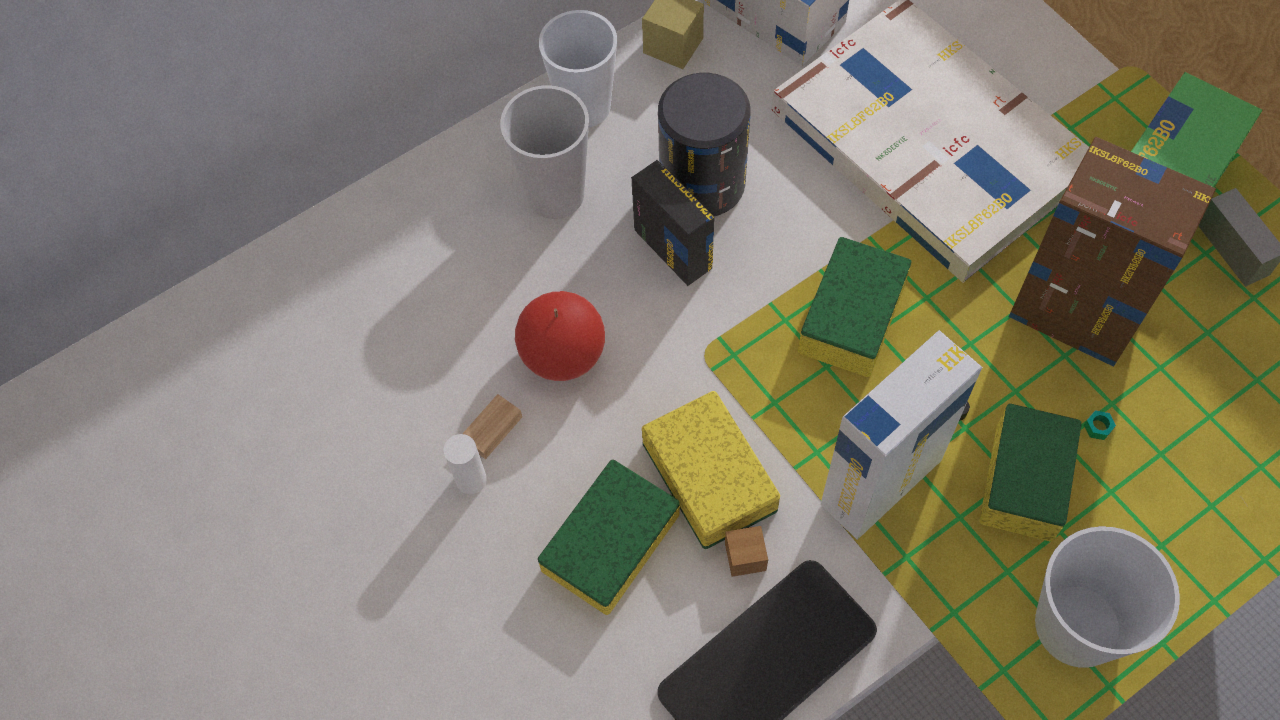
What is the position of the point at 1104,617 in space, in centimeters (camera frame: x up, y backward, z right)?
(-18.8, -101.0, 34.0)

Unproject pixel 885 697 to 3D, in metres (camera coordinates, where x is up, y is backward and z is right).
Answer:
(-0.461, -1.883, 0.335)

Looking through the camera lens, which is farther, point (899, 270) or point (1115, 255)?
point (899, 270)

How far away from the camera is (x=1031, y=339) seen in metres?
1.117

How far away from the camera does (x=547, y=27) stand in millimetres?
1161

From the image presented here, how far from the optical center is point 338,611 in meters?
1.033

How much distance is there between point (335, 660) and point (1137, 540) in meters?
0.578

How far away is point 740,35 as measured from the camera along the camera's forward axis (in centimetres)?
126.6

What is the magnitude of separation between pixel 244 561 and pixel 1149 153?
78.7cm

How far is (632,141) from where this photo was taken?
1.216 metres

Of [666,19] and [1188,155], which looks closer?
[1188,155]

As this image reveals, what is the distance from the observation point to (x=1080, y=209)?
3.177ft

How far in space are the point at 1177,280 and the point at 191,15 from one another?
81.4cm

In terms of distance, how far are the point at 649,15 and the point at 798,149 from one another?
0.177 meters

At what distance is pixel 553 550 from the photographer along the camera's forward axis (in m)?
1.021

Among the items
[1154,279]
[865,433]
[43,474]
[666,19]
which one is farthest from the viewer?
[666,19]

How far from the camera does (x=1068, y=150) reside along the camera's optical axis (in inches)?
45.86
